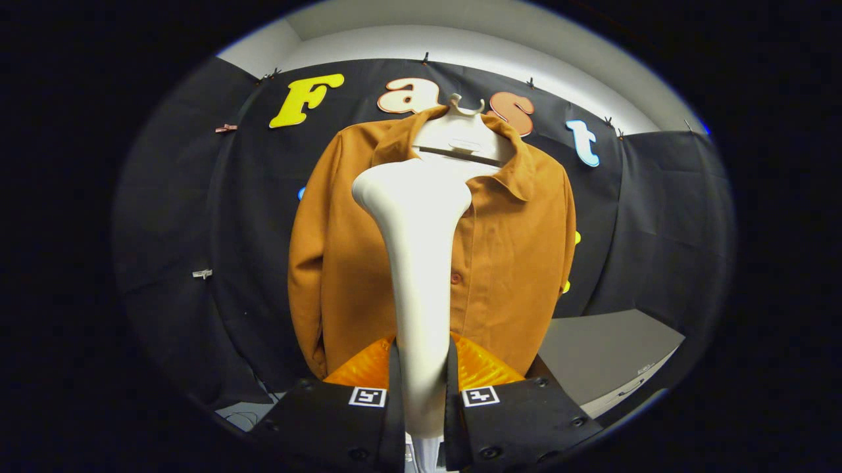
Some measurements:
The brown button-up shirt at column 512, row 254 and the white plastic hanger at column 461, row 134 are 0.212 metres apart.
